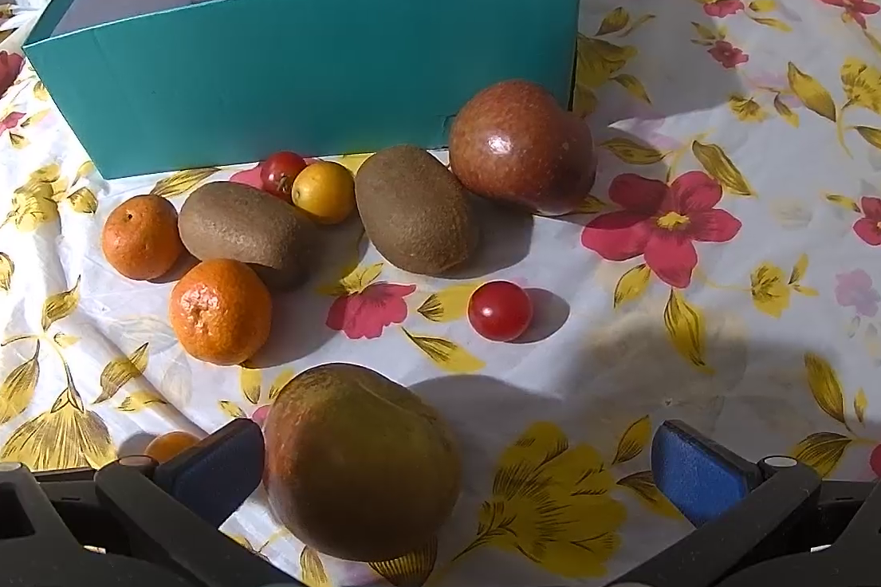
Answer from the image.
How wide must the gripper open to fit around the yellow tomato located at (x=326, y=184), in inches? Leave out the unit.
1.2
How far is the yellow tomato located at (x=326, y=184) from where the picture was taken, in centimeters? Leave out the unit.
27.4
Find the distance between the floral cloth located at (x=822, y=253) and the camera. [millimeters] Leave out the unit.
272
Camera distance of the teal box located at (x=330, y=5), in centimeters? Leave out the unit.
23.3
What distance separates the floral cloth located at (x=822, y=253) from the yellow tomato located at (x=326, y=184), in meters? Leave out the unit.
0.256
